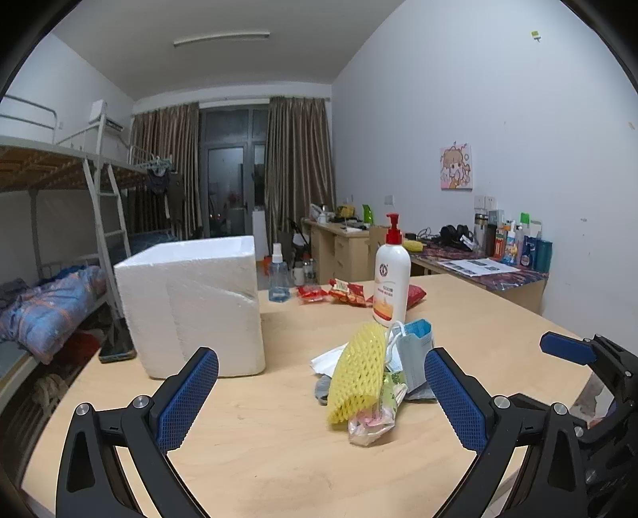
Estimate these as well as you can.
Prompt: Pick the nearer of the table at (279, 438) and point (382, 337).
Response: the table at (279, 438)

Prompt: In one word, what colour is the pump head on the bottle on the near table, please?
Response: Red

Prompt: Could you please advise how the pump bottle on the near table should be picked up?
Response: Grip its body, keeping it upright.

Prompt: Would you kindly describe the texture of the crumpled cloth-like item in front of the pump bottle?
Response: Bumpy, with a mesh-like pattern.

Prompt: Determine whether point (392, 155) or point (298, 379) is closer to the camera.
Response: point (298, 379)

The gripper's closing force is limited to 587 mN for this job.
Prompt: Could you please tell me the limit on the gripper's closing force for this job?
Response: The gripper's closing force is limited to 587 mN.

